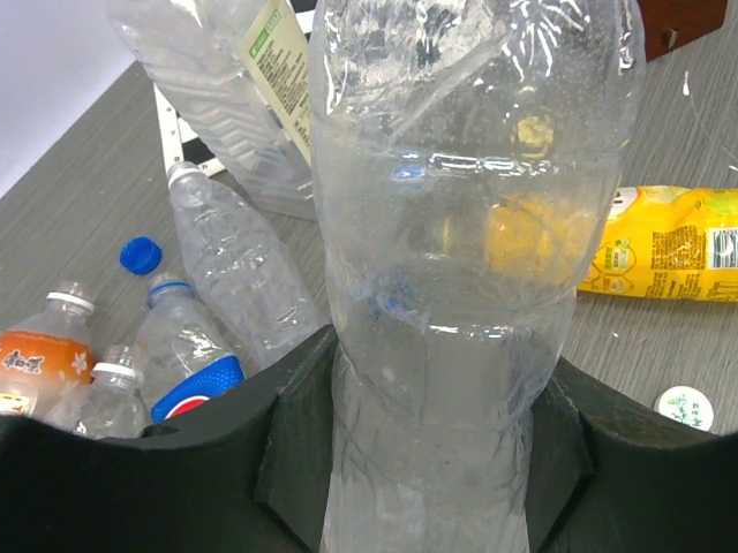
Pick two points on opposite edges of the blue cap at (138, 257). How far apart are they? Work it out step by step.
Actual span ≈ 3.0 cm
Endpoints: (127, 269), (154, 242)
Span in pixels = √((154 - 127)² + (269 - 242)²) = 38 px
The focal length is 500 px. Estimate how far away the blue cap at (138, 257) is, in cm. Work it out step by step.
Distance from the camera = focal length · actual span / span in pixels = 500 · 3.0 / 38 = 39.5 cm
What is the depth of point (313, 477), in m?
0.113
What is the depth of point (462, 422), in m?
0.091
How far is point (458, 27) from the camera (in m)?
0.072
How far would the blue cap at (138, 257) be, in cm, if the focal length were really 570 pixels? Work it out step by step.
Distance from the camera = focal length · actual span / span in pixels = 570 · 3.0 / 38 = 45.0 cm
